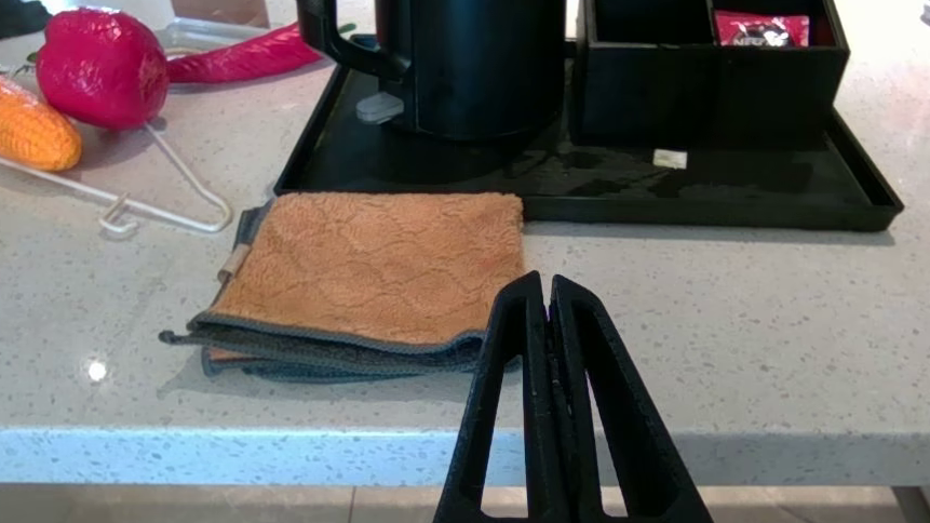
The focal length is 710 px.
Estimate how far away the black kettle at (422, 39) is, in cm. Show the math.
Physical size ≈ 16.6 cm
Edge pixels: (306, 39), (563, 39)
Size in pixels = 563 - 306 = 257 px
Distance = focal length * physical size / size in pixels = 710 * 16.6 / 257 = 45.9 cm
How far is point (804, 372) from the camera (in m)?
0.322
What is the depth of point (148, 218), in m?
0.407
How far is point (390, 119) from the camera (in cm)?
48.5
